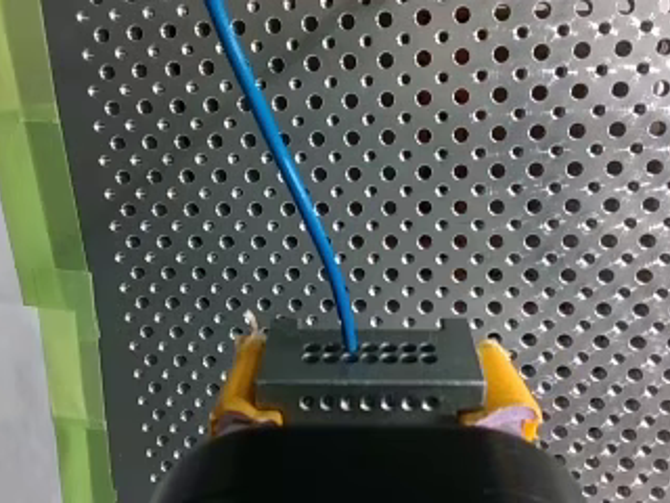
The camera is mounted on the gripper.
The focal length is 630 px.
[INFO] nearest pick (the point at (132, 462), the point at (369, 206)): The point at (369, 206)
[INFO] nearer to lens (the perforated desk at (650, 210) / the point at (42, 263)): The perforated desk at (650, 210)
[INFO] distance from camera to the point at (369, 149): 35.5 cm
